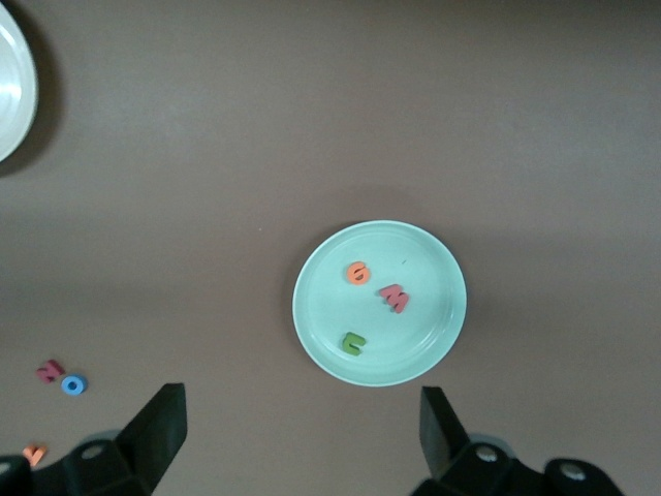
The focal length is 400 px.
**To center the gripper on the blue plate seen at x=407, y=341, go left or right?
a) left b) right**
b

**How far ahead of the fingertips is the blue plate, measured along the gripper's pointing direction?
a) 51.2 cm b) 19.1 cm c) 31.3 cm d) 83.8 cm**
c

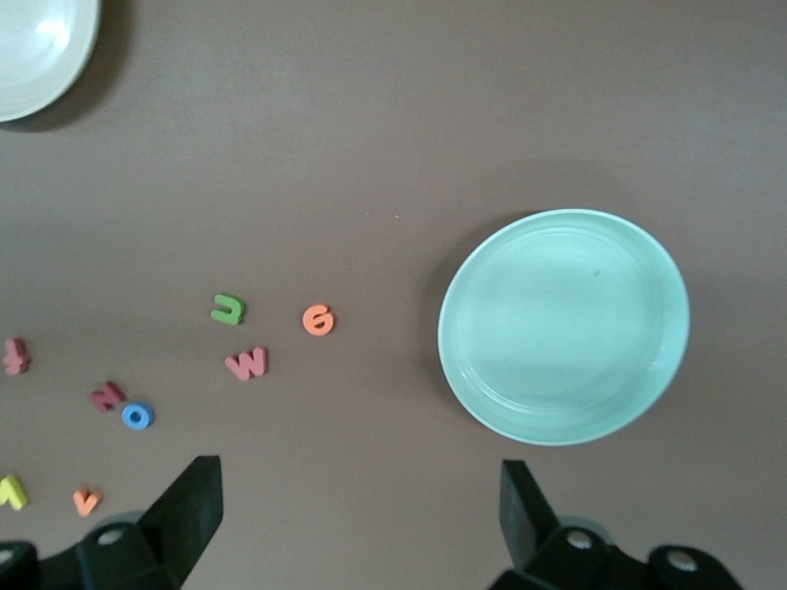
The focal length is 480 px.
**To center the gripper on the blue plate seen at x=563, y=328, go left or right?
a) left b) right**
b

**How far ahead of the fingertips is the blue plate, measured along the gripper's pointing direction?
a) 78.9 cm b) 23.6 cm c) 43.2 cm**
b

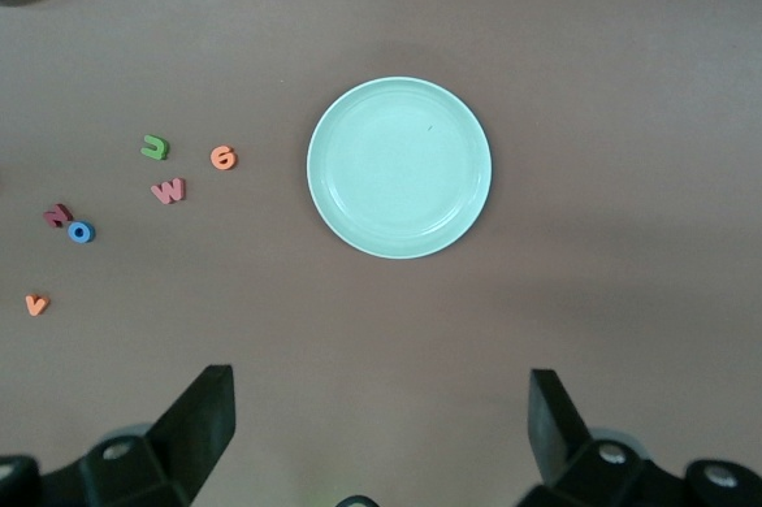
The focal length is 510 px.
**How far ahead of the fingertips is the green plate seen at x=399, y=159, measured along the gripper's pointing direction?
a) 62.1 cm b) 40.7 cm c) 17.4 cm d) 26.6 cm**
b

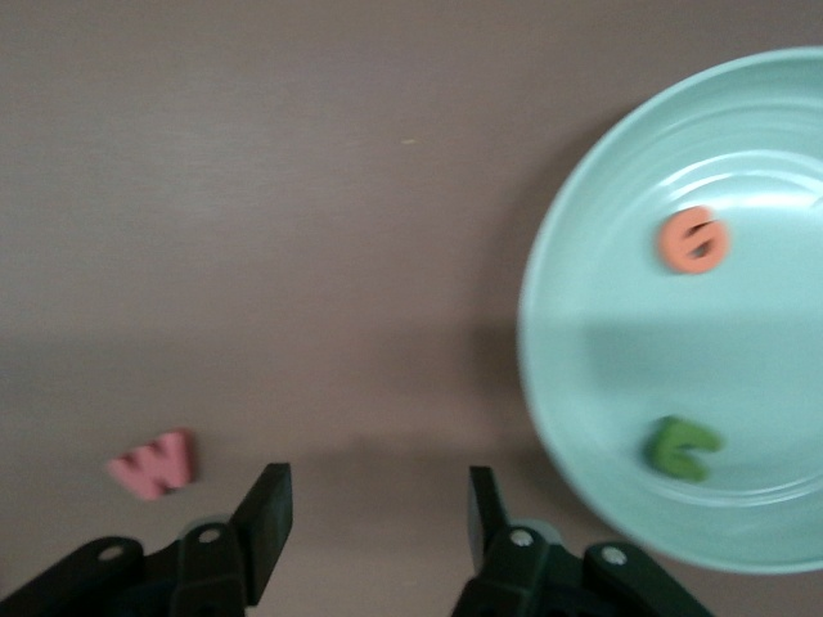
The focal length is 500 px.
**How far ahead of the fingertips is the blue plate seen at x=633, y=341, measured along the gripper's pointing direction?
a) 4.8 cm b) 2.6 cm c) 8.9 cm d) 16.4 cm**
a

